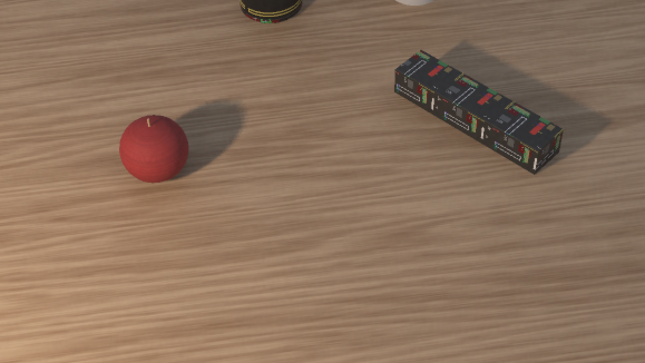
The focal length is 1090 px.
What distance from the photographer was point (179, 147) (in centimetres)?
116.3

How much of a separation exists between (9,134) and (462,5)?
1.904ft

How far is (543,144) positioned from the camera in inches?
46.05

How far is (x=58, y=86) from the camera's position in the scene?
1.31 meters

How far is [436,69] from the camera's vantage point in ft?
4.11

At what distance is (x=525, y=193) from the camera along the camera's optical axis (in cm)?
117.3

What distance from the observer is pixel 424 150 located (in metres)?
1.22

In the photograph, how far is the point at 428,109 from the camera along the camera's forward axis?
125.7 centimetres

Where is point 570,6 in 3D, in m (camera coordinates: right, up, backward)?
(0.312, 0.220, -1.383)

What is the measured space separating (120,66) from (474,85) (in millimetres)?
428

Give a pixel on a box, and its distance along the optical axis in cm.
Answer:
(478, 111), 120.5 cm

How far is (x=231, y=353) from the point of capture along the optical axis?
104.3 cm

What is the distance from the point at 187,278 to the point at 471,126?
1.181 ft

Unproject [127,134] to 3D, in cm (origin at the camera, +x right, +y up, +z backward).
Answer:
(-20.8, 5.0, -116.1)
